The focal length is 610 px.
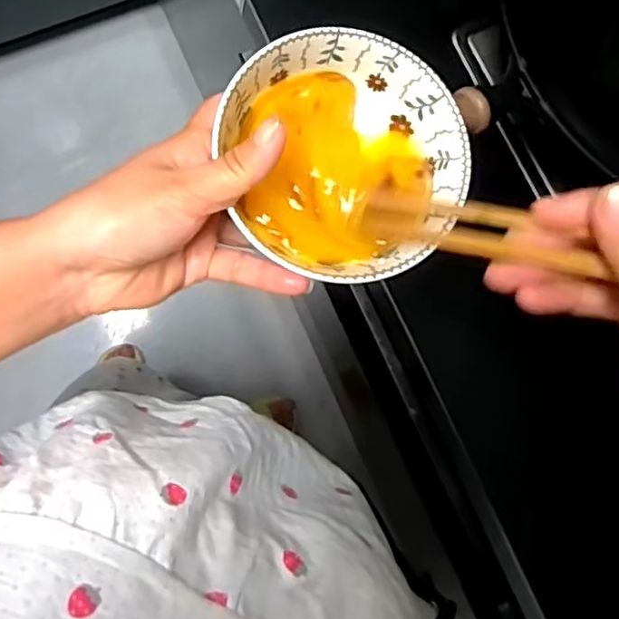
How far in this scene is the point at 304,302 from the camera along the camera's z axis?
4.016ft

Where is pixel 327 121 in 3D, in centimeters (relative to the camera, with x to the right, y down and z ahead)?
(0.7, -9.2, 28.8)

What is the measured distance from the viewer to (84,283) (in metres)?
0.238

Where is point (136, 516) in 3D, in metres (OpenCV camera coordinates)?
(-0.065, 0.070, 0.232)

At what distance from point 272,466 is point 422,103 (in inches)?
7.61

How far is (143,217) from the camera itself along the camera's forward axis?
8.98 inches

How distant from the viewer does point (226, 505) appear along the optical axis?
0.275 metres

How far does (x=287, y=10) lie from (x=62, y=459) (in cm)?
51.2

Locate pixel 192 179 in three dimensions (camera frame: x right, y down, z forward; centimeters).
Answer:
(-4.8, -5.3, 23.6)

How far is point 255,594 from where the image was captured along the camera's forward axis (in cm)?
25.2

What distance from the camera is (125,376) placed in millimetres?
785

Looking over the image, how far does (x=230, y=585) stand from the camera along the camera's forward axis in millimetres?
244

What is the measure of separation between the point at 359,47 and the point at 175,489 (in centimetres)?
20.7

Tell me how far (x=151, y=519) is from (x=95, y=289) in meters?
0.086

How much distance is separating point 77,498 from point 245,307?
113.8 centimetres

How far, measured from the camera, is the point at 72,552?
0.695 feet

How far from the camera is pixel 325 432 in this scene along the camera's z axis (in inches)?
52.82
